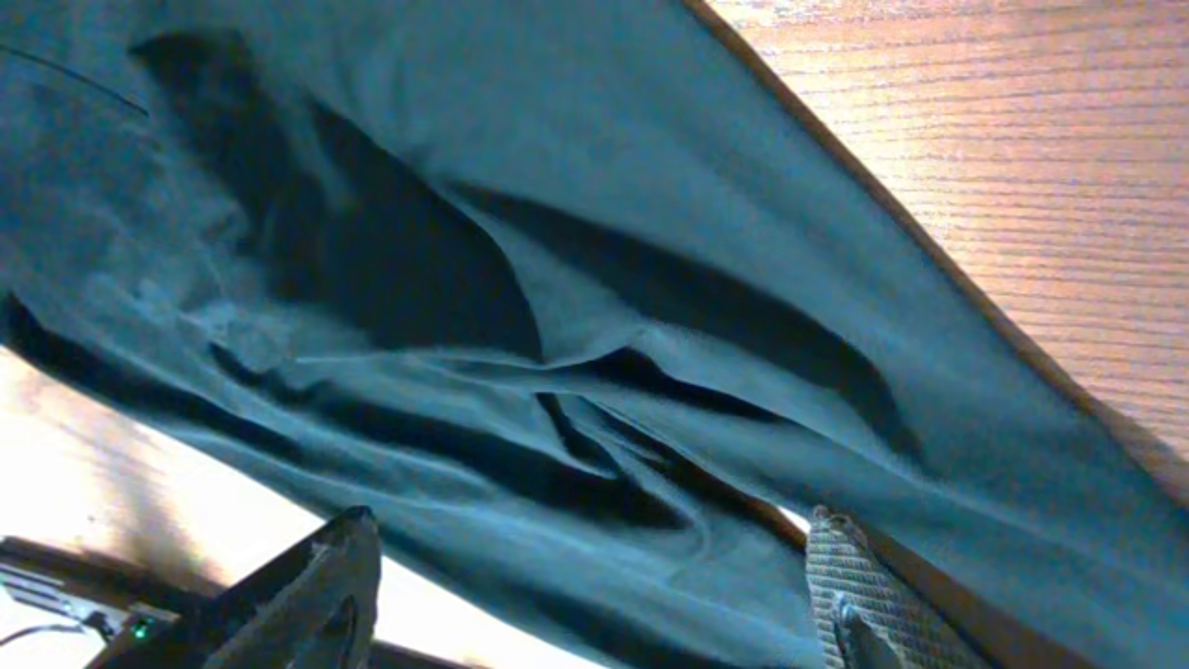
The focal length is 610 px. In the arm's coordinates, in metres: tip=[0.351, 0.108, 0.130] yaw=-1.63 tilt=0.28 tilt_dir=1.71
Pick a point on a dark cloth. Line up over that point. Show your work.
Dark cloth: at (448, 249)
Going straight down, the gripper lands at: (697, 253)
Error right in the picture: about -0.096 m
Error up in the picture: about -0.006 m
Picture right, in the arm's axes = (cos(yaw), sin(yaw)) = (cos(-1.63), sin(-1.63)) = (-0.059, -0.998)
Picture up, in the arm's axes = (-sin(yaw), cos(yaw)) = (0.998, -0.059)
Move = error right * picture right + error up * picture up = -0.096 * (-0.059, -0.998) + (-0.006) * (0.998, -0.059) = (0.000, 0.096) m
New position = tip + move = (0.351, 0.108) + (0.000, 0.096) = (0.351, 0.204) m
Length of the move = sqrt(0.000^2 + 0.096^2) = 0.096 m
Already lined up (within 0.02 m)? 0.096 >= 0.02, so no
